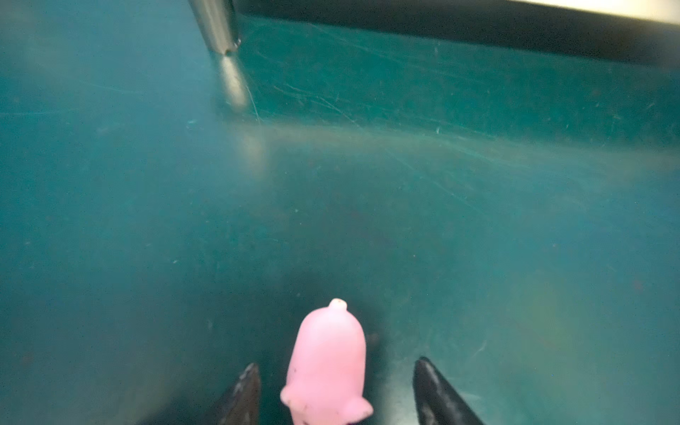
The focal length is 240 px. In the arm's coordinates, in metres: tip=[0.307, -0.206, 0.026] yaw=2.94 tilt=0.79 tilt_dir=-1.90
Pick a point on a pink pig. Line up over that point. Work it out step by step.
Pink pig: pixel (328, 360)
Where the gripper would land: (333, 371)
Offset right in the picture ≈ -0.002 m
Offset up in the picture ≈ 0.005 m
Picture right, in the arm's axes = (cos(yaw), sin(yaw)) = (cos(2.94), sin(2.94)) = (-0.980, 0.200)
Picture up, in the arm's axes = (-sin(yaw), cos(yaw)) = (-0.200, -0.980)
Move = offset right × picture right + offset up × picture up = -0.002 × (-0.980, 0.200) + 0.005 × (-0.200, -0.980) = (0.001, -0.005) m
Goal = tip + move = (0.307, -0.206) + (0.001, -0.005) = (0.308, -0.211) m
Distance to move = √(0.001² + (-0.005)²) = 0.005 m
Lined up before moving (within 0.02 m)? 0.005 < 0.02, so yes
